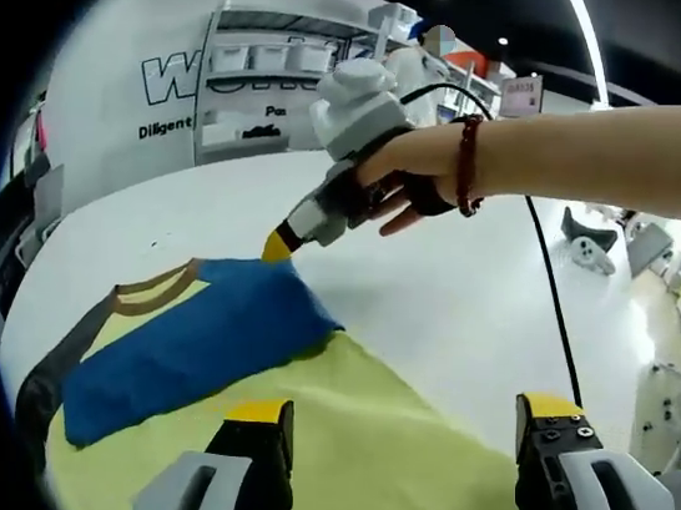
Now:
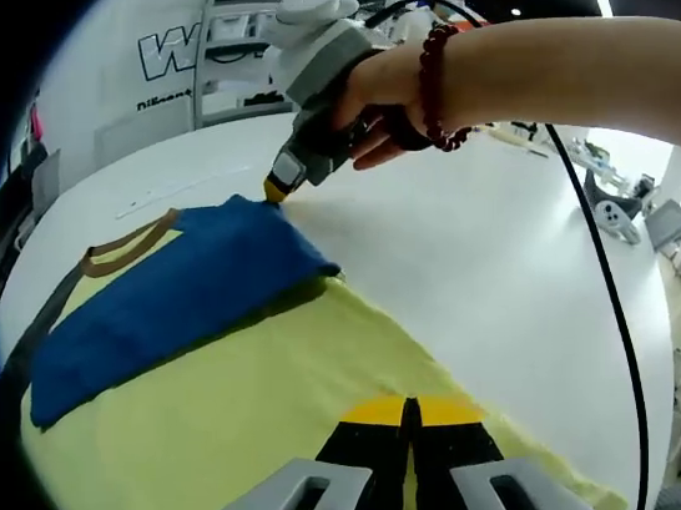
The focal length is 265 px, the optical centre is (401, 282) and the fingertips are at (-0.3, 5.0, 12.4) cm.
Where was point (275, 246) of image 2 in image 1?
[292, 303]
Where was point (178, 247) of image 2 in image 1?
[207, 298]
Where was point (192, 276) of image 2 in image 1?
[226, 325]
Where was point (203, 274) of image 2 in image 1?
[235, 325]
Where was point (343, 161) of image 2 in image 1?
[362, 221]
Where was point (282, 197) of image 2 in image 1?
[288, 252]
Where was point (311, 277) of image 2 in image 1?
[325, 332]
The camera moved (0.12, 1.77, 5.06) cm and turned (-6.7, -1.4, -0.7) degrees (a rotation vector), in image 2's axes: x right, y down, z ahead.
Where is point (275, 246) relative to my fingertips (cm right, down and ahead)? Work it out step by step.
Match in image 1: (292, 303)
Lens distortion: too large to triangulate
Estimated depth ≈ 18.2 cm
Right of the camera ≈ -9.5 cm
Down from the camera ≈ -2.7 cm
From the fingertips = (right, down, depth) - fingertips = (-9.5, -2.7, 18.2) - (-0.3, 5.0, 12.4) = (-9.2, -7.7, 5.8) cm
Between the fingers? no
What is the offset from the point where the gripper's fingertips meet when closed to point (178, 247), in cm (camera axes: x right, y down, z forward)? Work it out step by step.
Match in image 1: (207, 298)
Lens distortion: too large to triangulate
Estimated depth ≈ 16.2 cm
Right of the camera ≈ -18.6 cm
Down from the camera ≈ -2.9 cm
From the fingertips = (right, down, depth) - fingertips = (-18.6, -2.9, 16.2) - (-0.3, 5.0, 12.4) = (-18.3, -7.9, 3.8) cm
Between the fingers? no
